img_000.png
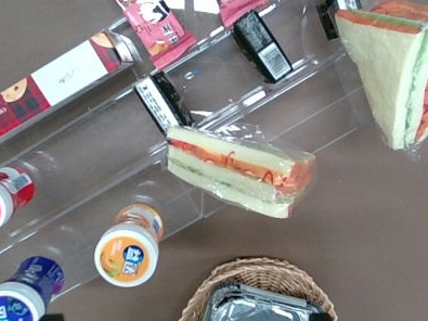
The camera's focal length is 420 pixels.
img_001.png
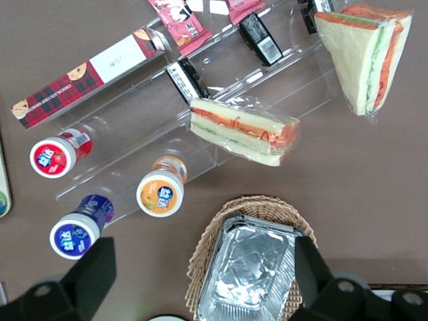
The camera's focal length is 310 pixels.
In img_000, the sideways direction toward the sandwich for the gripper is right.
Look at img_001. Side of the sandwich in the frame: right.
